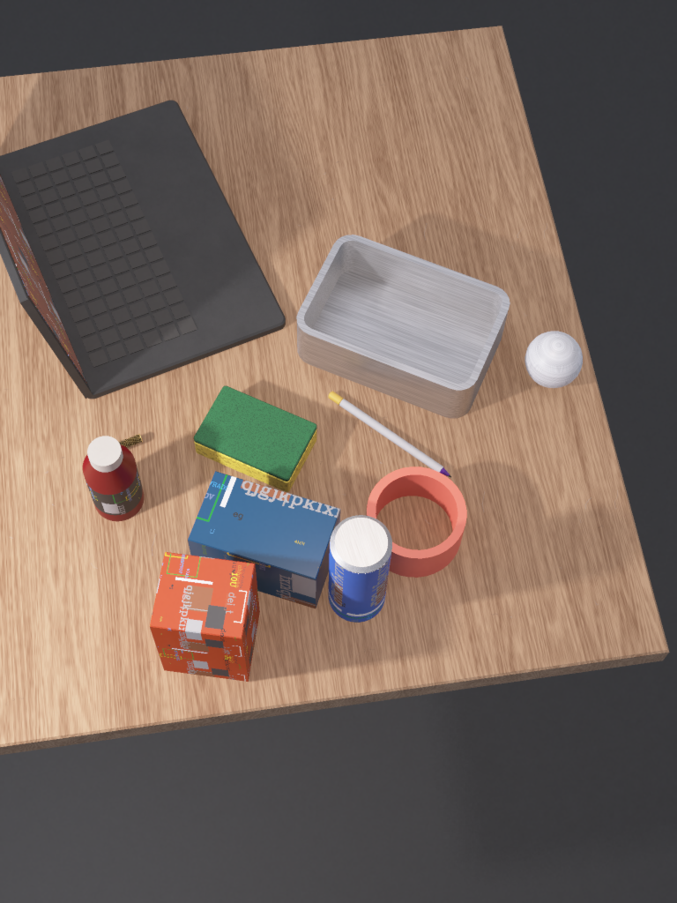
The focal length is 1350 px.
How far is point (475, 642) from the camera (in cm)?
124.4
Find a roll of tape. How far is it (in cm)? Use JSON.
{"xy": [430, 490], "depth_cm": 128.9}
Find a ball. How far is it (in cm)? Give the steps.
Pixel: (554, 359)
Opposite edges: (533, 339), (573, 379)
Apparent size = √((573 - 533)² + (379 - 339)²) = 57 px
True size ≈ 5.4 cm
Distance from the camera = focal length × true size / apparent size = 1350 × 5.4 / 57 = 127.9 cm
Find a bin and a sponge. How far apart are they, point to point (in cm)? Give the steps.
Bin: at (401, 325), depth ≈ 138.9 cm
Sponge: at (256, 438), depth ≈ 129.7 cm
Difference in the image plane ≈ 18.5 cm
Depth difference = 138.9 - 129.7 = 9.2 cm
Straight-line distance = √(difference in the image plane² + depth difference²) = √(18.5² + 9.2²) = 20.7 cm
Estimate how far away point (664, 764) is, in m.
2.089
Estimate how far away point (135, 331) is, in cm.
136.9
